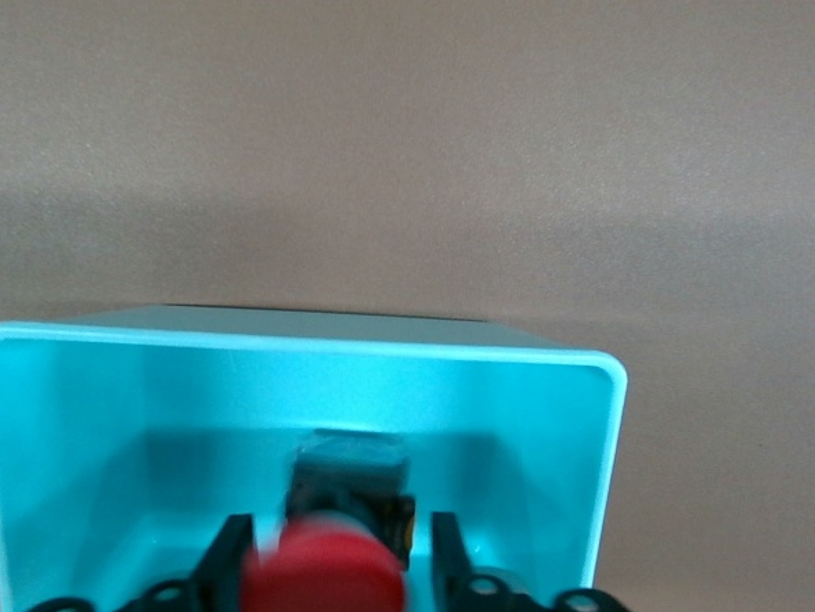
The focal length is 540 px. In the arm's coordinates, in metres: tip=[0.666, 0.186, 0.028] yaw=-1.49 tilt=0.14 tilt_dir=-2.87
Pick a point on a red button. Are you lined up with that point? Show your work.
Red button: pixel (324, 598)
Spot straight below the gripper: (342, 541)
Gap right in the image ≈ -0.003 m
Gap up in the image ≈ 0.011 m (as if seen from straight overhead; perspective puts the point's pixel below the landing spot)
Image right, in the arm's axes = (cos(yaw), sin(yaw)) = (cos(-1.49), sin(-1.49)) = (0.081, -0.997)
Image up, in the arm's axes = (-sin(yaw), cos(yaw)) = (0.997, 0.081)
Move = gap right × image right + gap up × image up = -0.003 × (0.081, -0.997) + 0.011 × (0.997, 0.081) = (0.011, 0.004) m
New position = tip + move = (0.666, 0.186) + (0.011, 0.004) = (0.677, 0.190) m
Length of the move = √(0.011² + 0.004²) = 0.012 m
Lined up (within 0.02 m)? 0.012 < 0.02, so yes
